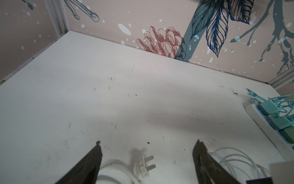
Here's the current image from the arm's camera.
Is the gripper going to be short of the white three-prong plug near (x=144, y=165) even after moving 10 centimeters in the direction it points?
No

